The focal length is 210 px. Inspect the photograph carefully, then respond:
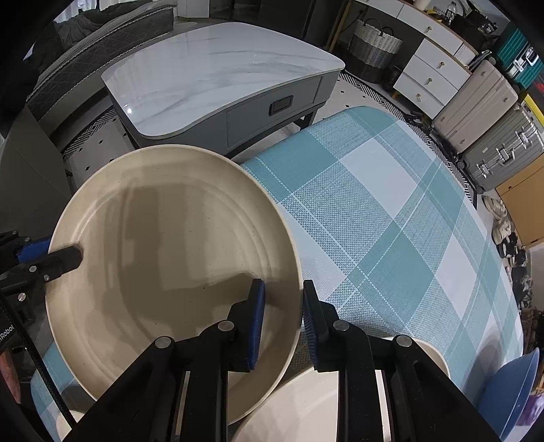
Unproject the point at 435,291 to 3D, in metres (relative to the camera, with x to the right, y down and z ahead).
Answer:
(0.152, 0.055, 0.160)

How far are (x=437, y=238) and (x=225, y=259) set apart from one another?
211 millimetres

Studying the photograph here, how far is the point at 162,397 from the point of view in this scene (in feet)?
0.134

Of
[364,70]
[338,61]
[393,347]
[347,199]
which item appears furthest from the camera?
[364,70]

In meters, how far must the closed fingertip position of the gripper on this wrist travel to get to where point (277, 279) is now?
0.013

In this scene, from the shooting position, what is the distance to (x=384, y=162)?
196 mm

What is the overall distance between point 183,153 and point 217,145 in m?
0.276

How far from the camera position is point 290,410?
0.330 ft

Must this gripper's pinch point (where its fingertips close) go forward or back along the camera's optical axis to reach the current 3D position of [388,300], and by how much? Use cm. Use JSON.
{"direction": "forward", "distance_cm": 2.0}

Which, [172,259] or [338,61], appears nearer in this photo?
[172,259]

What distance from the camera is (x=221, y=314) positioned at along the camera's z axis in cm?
12.1

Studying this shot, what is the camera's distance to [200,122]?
285mm

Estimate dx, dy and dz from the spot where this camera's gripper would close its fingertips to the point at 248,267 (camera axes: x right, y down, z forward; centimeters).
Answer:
(-2.2, -1.6, 0.3)

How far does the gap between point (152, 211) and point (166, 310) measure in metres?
0.071

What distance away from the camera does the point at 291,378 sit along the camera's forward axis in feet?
0.317

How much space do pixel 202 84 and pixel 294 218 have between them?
0.365 meters

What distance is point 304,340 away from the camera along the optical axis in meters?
0.129

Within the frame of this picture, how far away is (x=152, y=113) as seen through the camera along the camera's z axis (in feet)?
0.889

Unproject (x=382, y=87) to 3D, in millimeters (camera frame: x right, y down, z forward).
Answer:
(725, -1066, 1085)

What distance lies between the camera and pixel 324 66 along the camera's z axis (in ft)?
1.334

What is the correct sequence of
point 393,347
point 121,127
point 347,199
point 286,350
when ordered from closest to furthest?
point 393,347, point 286,350, point 347,199, point 121,127

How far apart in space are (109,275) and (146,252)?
37 mm

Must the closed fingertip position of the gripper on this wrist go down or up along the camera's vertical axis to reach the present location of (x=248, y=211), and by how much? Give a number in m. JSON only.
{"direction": "up", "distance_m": 0.052}

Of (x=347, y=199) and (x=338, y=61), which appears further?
(x=338, y=61)

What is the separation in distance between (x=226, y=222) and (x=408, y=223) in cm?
16.6

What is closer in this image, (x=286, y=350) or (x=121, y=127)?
(x=286, y=350)

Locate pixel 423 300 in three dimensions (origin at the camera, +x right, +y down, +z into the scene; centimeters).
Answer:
(13.2, 6.0, 15.5)
